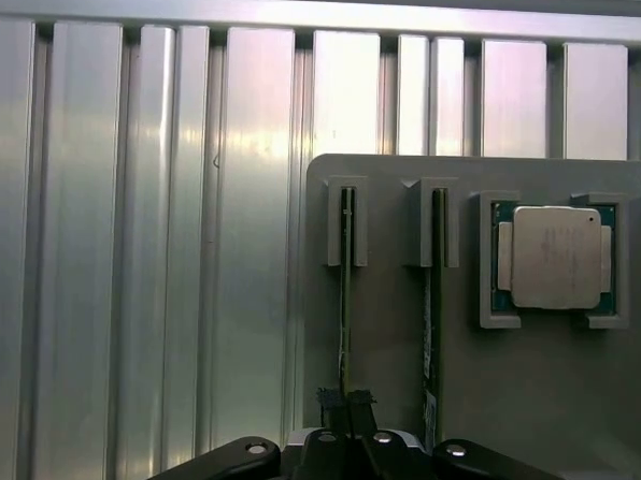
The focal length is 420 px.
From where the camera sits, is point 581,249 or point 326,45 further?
point 326,45

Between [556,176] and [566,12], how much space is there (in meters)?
0.083

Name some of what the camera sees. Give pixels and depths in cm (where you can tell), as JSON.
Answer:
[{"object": "ram", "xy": [347, 305]}, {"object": "gray holder", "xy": [518, 413], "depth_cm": 18.4}]

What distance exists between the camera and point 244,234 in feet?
0.636

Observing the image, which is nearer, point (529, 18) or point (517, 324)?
point (517, 324)

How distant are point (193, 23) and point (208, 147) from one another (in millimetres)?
59

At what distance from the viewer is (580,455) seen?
0.605 feet

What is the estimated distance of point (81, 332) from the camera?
7.49 inches

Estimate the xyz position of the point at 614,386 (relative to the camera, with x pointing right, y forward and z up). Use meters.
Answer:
(0.132, 0.186, -0.066)

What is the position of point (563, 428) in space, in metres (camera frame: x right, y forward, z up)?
(0.108, 0.184, -0.084)

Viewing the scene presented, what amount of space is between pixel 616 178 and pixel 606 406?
10.3 centimetres

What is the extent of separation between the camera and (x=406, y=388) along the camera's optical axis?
0.599 feet

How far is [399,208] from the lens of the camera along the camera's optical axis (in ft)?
0.615

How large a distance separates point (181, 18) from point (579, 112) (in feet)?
0.631

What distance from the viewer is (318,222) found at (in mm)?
188

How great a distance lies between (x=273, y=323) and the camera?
192 mm

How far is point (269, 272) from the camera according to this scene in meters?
0.193
